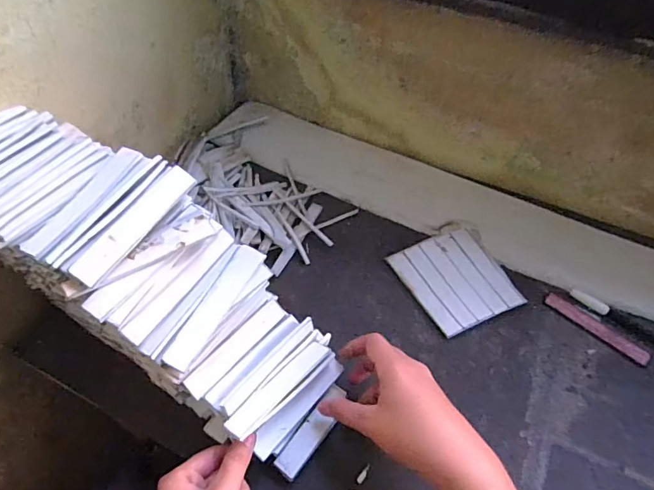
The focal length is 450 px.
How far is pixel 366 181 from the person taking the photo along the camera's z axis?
1.885 ft

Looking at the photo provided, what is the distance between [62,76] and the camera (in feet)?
1.254

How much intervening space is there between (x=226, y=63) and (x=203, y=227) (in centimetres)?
36.9

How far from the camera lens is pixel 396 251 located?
1.671 ft

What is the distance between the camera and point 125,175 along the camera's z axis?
0.325 meters

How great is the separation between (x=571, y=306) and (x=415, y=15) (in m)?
0.347

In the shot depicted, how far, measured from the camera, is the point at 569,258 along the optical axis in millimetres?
544

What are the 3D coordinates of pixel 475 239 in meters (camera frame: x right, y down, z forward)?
(0.167, -0.005, 0.521)

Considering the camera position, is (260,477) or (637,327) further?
(637,327)

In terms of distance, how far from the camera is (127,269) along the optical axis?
0.975 ft

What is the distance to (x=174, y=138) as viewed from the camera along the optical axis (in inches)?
22.03

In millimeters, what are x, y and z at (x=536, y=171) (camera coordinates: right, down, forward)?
(244, -86, 548)

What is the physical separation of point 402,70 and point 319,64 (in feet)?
0.349

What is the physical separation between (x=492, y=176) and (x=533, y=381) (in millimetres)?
256

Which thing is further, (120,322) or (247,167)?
(247,167)

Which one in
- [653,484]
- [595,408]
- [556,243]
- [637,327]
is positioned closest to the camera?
[653,484]

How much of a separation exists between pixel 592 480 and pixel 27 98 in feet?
1.863

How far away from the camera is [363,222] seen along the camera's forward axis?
1.746 feet

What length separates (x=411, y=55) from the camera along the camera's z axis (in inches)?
20.40

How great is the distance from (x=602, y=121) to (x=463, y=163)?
14.7 cm

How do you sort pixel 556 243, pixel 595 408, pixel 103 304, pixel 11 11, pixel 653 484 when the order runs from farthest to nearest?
pixel 556 243
pixel 595 408
pixel 653 484
pixel 11 11
pixel 103 304

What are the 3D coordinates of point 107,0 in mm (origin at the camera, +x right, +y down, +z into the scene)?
(-199, -220, 403)

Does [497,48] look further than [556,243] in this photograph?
No
